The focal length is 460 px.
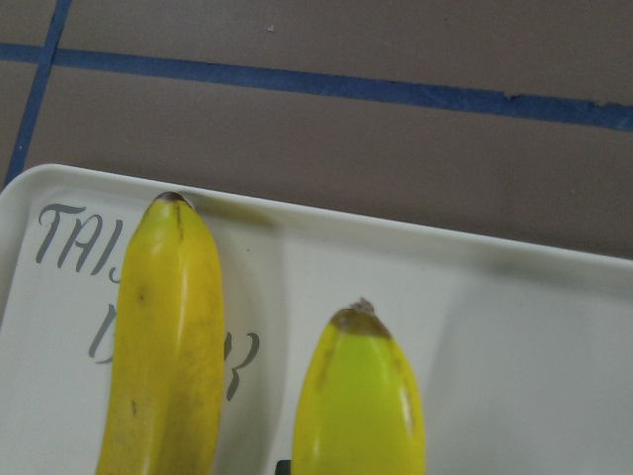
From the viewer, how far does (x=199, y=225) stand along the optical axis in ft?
0.60

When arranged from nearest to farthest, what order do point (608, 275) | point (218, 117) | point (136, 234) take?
point (608, 275) < point (136, 234) < point (218, 117)

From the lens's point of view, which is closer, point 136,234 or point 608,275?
point 608,275

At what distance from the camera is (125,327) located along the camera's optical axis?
168 millimetres

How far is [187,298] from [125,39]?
152 millimetres

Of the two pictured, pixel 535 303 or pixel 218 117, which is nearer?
pixel 535 303

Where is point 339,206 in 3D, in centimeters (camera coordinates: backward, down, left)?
(-19.3, -1.4, -1.0)

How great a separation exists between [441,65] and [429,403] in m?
0.13

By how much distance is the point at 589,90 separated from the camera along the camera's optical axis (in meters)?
0.17

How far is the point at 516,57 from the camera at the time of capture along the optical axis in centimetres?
18.2

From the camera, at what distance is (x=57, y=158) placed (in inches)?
9.32

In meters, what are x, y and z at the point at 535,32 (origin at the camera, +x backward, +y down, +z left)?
(-0.182, -0.082, -0.086)

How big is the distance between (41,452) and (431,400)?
179mm

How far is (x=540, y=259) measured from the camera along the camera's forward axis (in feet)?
0.54

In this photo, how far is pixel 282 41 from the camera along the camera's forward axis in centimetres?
21.1

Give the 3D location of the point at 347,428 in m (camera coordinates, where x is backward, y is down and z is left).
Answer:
(-0.124, 0.051, -0.008)

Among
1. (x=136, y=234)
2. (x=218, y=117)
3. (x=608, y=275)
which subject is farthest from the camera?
(x=218, y=117)

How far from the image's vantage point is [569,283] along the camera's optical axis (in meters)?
0.16

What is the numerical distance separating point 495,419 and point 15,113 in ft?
0.91

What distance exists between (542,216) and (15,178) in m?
0.24

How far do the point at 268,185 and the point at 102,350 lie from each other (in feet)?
0.35

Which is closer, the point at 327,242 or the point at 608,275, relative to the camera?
the point at 608,275

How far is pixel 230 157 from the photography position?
0.688 ft
